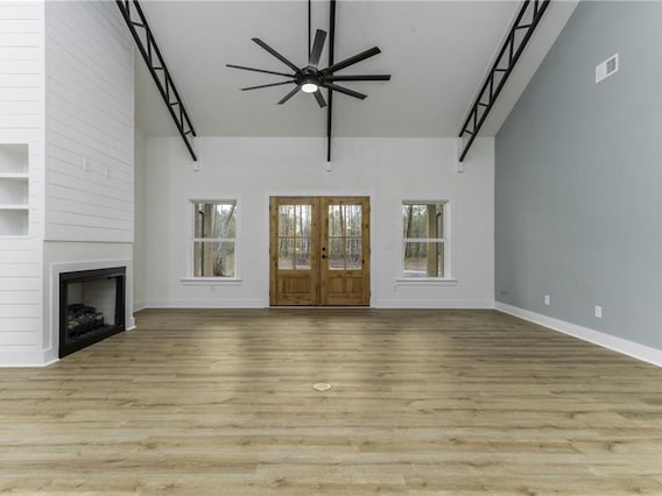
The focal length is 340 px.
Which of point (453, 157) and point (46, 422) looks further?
point (453, 157)

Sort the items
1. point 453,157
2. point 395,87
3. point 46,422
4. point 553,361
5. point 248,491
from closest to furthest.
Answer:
point 248,491 < point 46,422 < point 553,361 < point 395,87 < point 453,157

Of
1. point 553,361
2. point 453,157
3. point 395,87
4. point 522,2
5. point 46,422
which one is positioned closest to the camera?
point 46,422

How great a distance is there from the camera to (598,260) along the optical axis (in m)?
4.24

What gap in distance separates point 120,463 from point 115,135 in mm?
3966

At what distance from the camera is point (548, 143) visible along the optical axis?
5.13 m

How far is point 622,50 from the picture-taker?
12.8 feet

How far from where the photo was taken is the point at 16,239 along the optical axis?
312 centimetres

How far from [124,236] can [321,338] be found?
2.96m

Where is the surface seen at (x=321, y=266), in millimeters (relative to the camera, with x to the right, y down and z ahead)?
(-204, 347, 6630)

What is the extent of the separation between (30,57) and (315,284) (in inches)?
197

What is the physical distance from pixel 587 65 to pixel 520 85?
1.28 m

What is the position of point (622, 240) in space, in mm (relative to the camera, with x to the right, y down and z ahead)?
(3176, -83, 3904)

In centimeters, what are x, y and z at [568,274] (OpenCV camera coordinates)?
(315, 35, 474)

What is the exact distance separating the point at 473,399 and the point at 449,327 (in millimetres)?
2497

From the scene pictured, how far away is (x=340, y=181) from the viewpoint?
21.7 ft

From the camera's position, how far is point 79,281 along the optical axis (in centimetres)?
364

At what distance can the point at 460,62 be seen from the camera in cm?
523

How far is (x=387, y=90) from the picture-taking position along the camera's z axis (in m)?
5.63

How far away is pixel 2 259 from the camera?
3.09 m

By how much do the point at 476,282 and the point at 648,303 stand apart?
313 cm

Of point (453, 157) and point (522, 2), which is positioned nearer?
point (522, 2)

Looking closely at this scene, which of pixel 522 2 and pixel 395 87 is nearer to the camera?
pixel 522 2
